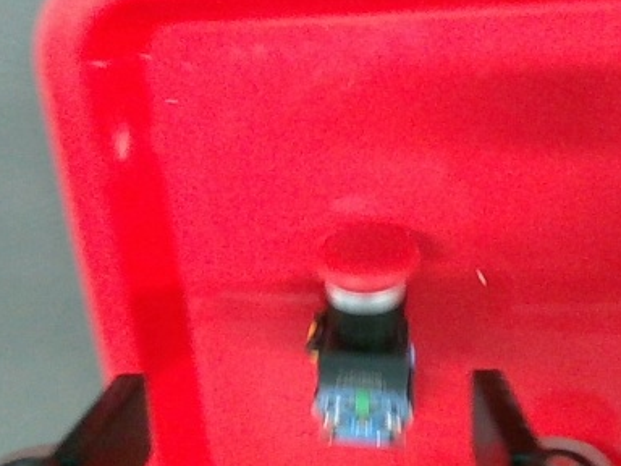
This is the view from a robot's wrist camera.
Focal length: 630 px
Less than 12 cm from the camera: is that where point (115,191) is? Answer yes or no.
no
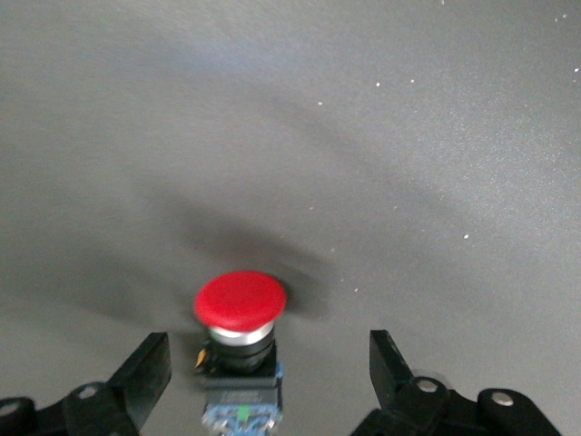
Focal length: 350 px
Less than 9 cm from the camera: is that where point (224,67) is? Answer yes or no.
no
